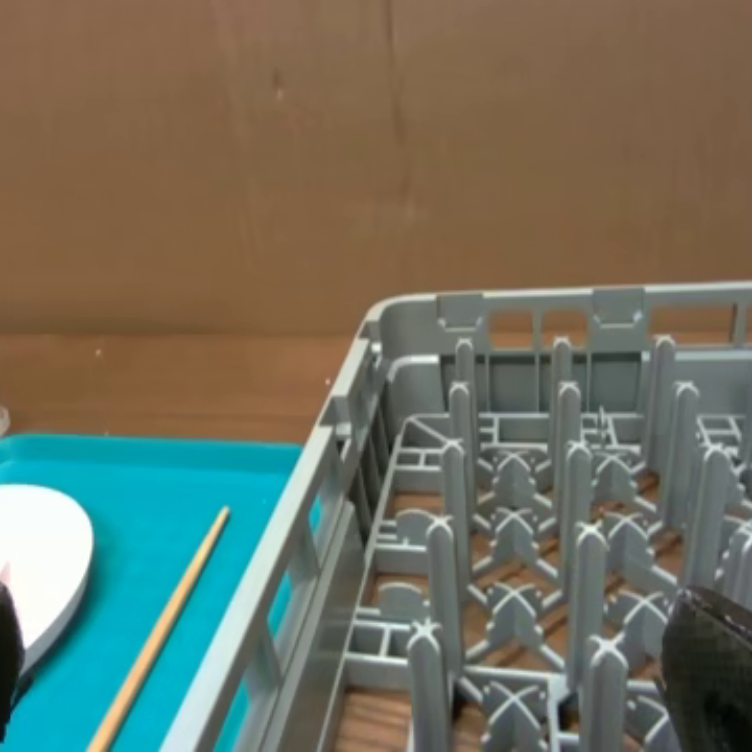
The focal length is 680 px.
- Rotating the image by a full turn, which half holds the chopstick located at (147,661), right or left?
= left
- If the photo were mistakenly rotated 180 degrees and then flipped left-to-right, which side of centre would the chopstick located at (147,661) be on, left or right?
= left
